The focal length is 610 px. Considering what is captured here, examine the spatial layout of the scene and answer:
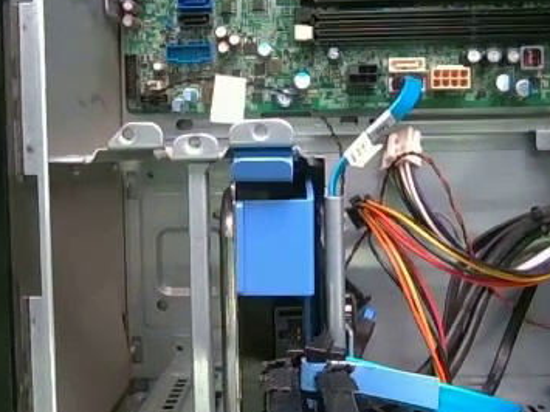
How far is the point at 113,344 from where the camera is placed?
297mm

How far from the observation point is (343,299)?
18.1 cm

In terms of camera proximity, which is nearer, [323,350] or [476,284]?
[323,350]

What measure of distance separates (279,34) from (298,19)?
0.013 m

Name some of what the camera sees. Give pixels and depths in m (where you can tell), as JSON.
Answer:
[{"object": "blue flat cable", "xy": [412, 392]}, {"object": "disk", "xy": [273, 237], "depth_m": 0.168}]

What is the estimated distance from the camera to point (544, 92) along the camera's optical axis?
11.82 inches

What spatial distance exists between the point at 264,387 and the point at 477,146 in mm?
193

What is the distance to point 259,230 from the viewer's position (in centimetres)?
16.9

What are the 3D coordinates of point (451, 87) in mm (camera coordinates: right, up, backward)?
(86, 58, -296)

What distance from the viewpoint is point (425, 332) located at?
0.831ft

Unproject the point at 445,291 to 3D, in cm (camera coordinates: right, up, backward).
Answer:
(8.3, -4.1, -30.2)

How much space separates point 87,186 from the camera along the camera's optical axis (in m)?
0.267

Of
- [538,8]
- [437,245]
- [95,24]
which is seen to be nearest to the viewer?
[437,245]

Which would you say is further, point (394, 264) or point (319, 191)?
point (394, 264)

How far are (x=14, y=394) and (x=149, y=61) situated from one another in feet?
0.624

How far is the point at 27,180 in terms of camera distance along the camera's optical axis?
0.160 meters

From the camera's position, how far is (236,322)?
176mm

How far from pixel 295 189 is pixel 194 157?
2.9cm
